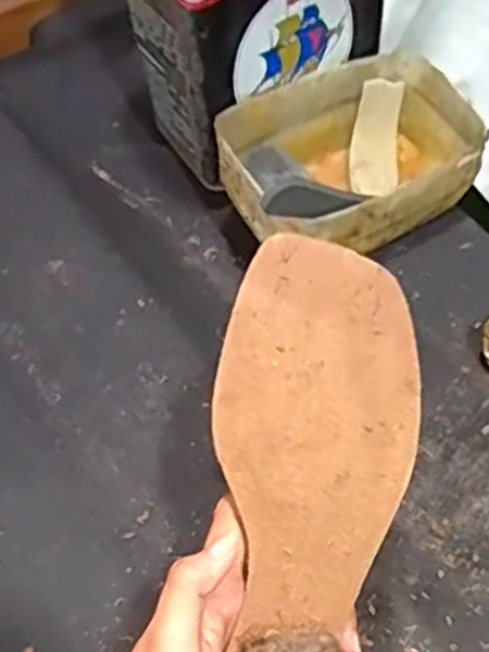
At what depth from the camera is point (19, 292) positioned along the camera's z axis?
0.621 meters

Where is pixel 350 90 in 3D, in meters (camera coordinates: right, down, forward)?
(0.083, -0.170, 0.653)

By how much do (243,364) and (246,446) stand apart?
34 mm

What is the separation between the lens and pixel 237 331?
1.107 feet

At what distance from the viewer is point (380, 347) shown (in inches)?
13.29

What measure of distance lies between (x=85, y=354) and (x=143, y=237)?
12.9 centimetres

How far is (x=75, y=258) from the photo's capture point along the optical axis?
0.635m

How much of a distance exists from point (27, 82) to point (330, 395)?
20.46 inches

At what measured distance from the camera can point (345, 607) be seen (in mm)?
332

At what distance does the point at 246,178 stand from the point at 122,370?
0.517 ft

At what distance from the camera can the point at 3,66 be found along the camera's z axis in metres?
0.759

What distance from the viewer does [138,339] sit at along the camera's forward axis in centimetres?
58.6

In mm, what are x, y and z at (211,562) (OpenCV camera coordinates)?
(-14, 95, 309)

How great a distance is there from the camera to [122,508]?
0.512 m

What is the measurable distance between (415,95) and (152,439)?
0.339 meters

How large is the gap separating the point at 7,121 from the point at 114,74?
109 mm

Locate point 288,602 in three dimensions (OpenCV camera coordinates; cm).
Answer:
(1.9, 12.0, 32.9)

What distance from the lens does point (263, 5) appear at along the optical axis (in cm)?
57.9
